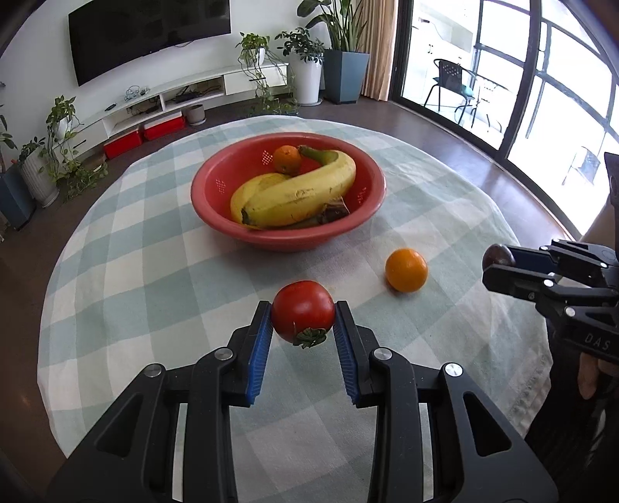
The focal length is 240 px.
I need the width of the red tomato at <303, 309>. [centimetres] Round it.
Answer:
3
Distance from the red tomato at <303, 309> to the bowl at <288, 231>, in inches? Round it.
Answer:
3
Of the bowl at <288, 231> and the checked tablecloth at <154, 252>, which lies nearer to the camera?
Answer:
bowl
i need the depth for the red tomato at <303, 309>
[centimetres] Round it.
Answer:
10
